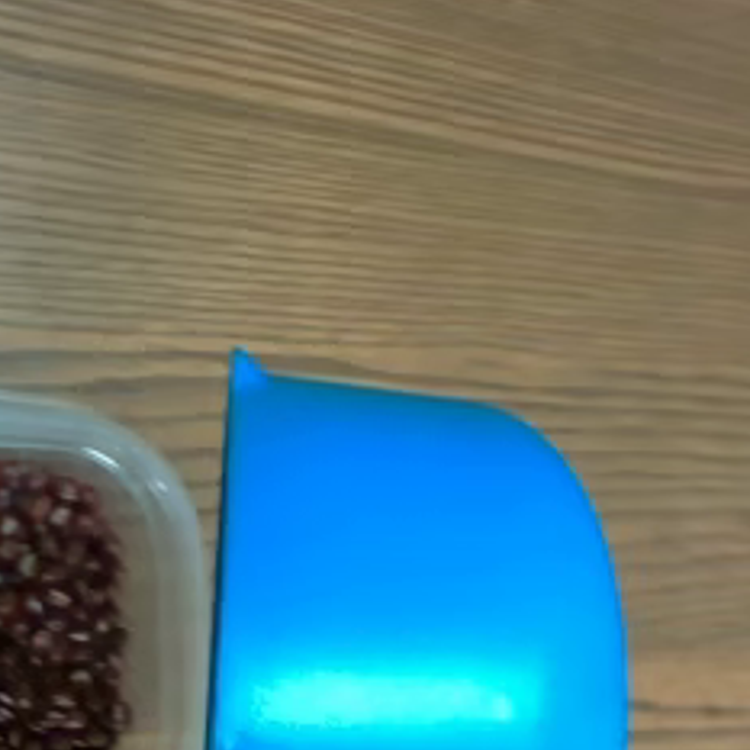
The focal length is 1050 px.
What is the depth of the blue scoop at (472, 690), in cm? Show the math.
True size: about 4.4 cm
Opposite edges: (215, 676), (627, 699)
Apparent size = sqrt((627 - 215)^2 + (699 - 676)^2) = 413 px
Distance = focal length * true size / apparent size = 1050 * 4.4 / 413 = 11.2 cm
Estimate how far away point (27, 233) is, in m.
0.31
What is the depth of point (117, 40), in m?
0.33
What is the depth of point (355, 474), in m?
0.12
